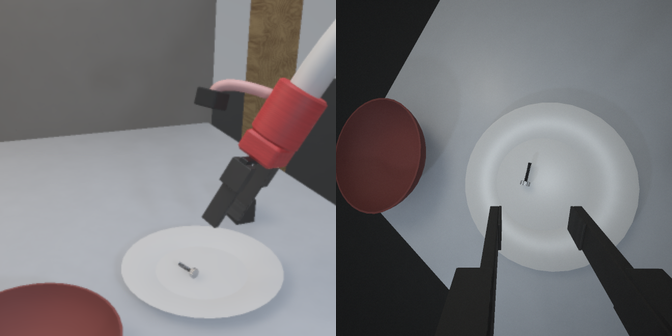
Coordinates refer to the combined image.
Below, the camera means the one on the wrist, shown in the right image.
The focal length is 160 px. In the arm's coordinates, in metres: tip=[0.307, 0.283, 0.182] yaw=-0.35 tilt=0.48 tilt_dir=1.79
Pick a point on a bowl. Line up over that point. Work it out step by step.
Bowl: pixel (379, 156)
Going straight down, the gripper lands at: (540, 202)
Gap right in the image ~ -0.319 m
Gap up in the image ~ 0.080 m
Image right, in the arm's axes = (cos(yaw), sin(yaw)) = (cos(-0.35), sin(-0.35)) = (0.939, -0.343)
Image up, in the arm's axes = (-sin(yaw), cos(yaw)) = (0.343, 0.939)
Move = gap right * image right + gap up * image up = -0.319 * (0.939, -0.343) + 0.080 * (0.343, 0.939) = (-0.272, 0.185) m
Target = tip + move = (0.307, 0.283) + (-0.272, 0.185) = (0.035, 0.468) m
Distance to move = sqrt((-0.272)**2 + 0.185**2) = 0.329 m
Already lined up (within 0.02 m)? 0.329 >= 0.02, so no
